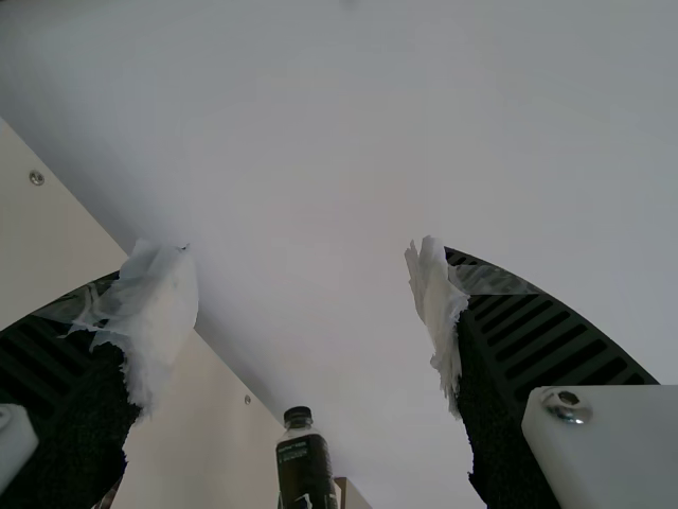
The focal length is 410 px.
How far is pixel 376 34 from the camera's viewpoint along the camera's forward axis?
35.2cm

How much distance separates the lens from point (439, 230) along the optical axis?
487 millimetres

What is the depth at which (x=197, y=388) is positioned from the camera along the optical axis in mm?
548

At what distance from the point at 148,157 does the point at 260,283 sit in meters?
0.213

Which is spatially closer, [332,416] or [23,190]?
[23,190]

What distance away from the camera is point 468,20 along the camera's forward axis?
34.1cm

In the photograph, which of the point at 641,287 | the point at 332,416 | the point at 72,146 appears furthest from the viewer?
the point at 332,416

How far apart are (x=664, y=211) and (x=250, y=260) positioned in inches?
19.21

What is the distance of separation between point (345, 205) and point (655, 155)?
320 mm

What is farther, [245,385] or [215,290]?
[245,385]

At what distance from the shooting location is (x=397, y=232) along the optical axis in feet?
1.618

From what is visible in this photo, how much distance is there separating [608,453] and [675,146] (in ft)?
1.547

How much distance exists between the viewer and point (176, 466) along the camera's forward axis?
0.491 meters

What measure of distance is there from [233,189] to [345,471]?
0.766m

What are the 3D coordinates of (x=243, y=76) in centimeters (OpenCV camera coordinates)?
(-8.9, -15.9, 38.3)

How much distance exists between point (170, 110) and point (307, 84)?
0.142 m

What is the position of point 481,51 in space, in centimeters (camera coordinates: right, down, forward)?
(12.4, -17.0, 35.7)

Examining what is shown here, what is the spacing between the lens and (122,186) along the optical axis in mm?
468

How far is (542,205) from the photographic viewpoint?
0.457 m

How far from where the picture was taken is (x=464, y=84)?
0.376m

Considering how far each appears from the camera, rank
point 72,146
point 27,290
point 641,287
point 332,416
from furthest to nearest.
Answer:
point 332,416 > point 641,287 > point 72,146 > point 27,290

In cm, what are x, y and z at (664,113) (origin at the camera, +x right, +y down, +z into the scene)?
(30.6, -12.6, 38.4)

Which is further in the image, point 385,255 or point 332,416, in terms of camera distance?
point 332,416
